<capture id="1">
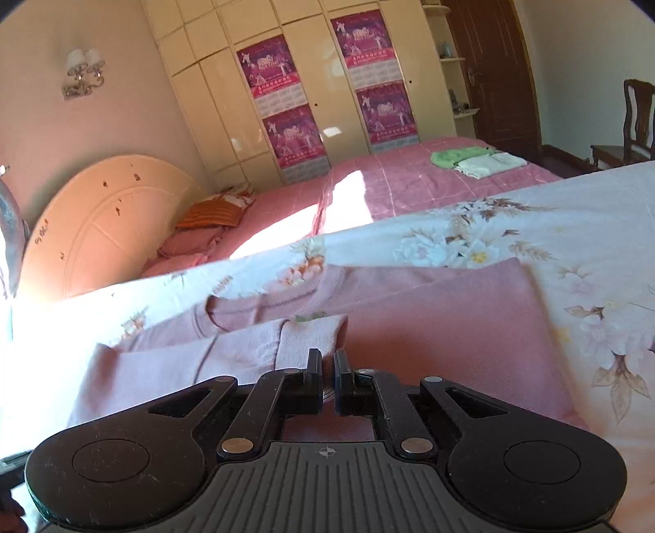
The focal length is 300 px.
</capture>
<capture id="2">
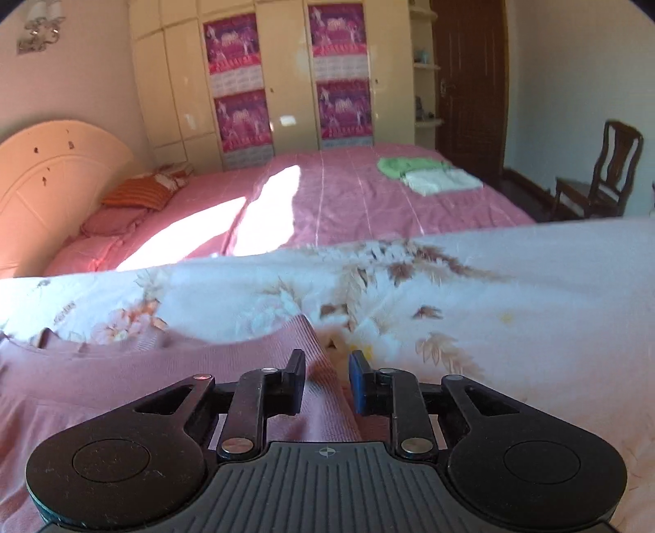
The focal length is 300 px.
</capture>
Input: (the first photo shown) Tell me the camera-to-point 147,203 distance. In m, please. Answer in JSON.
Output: {"answer_m": 1.44}
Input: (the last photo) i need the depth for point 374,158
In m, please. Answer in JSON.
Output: {"answer_m": 1.38}
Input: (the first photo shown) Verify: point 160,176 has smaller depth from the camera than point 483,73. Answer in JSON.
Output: {"answer": true}
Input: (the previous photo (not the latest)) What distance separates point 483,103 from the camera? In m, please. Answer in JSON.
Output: {"answer_m": 2.20}
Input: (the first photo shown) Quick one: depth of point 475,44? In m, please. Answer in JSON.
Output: {"answer_m": 1.88}
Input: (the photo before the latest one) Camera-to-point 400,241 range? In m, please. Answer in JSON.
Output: {"answer_m": 0.35}
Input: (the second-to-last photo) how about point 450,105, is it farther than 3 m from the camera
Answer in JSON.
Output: {"answer": false}
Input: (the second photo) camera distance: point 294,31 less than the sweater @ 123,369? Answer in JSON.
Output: {"answer": false}
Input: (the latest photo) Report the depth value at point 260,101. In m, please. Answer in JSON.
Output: {"answer_m": 1.81}
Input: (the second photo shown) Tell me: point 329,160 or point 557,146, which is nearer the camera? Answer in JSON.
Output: {"answer": "point 329,160"}
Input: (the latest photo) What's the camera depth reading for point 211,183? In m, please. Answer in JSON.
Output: {"answer_m": 1.52}
